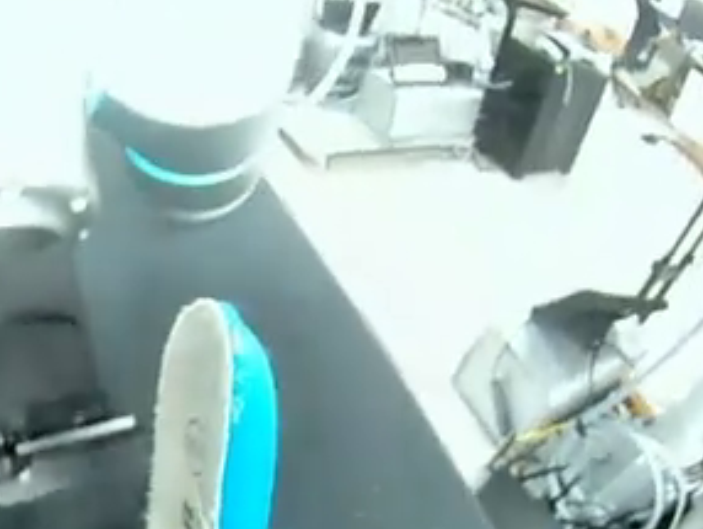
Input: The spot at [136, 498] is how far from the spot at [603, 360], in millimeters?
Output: 1065 millimeters
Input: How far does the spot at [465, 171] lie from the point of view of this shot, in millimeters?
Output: 2170 millimeters
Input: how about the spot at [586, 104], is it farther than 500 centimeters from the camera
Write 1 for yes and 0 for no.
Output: 0
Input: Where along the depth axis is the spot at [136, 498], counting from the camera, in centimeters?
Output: 23.3 centimeters
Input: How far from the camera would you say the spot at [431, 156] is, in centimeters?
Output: 213.7 centimeters
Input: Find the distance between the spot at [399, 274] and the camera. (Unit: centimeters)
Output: 155.2 centimeters
